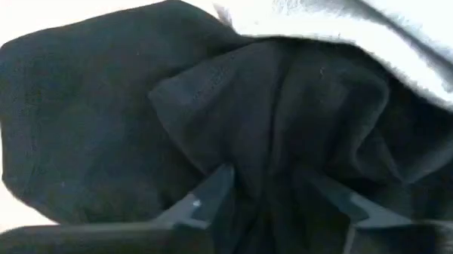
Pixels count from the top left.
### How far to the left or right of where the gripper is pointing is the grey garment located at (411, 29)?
Right: 5.1 centimetres.

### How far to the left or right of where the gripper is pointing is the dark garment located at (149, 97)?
Left: 5.2 centimetres.

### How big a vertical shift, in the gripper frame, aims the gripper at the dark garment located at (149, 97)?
Up: 3.2 centimetres.

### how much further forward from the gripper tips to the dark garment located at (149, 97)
0.8 centimetres.

